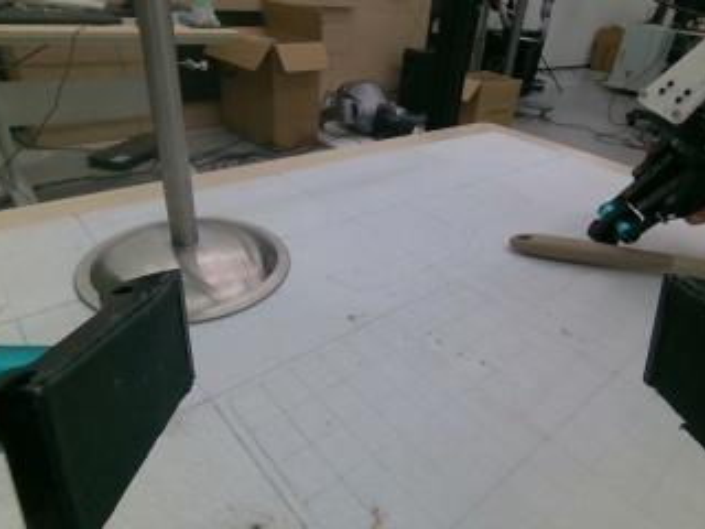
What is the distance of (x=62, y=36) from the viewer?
4.265 ft

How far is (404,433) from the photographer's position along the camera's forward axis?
0.798 feet

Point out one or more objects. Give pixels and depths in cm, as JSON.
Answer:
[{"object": "spoon handle", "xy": [609, 256], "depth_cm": 39.6}]

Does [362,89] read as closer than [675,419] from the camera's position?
No

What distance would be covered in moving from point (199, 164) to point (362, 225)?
1.959m

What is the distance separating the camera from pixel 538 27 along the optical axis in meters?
3.609

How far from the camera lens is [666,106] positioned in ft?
1.103

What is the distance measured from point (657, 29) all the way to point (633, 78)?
1.273 ft

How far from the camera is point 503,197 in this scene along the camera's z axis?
0.524 meters

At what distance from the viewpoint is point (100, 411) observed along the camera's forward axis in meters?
0.064

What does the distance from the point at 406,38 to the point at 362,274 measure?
3308mm

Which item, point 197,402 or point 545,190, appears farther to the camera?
point 545,190

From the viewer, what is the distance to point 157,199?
0.458 meters

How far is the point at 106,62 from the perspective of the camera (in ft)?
6.519

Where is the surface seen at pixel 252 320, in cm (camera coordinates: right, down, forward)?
(-6.5, 3.6, 31.3)

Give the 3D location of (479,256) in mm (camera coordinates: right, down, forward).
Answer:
(108, -6, 404)

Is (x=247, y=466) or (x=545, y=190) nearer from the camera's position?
(x=247, y=466)

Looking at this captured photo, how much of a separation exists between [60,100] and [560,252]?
1966mm
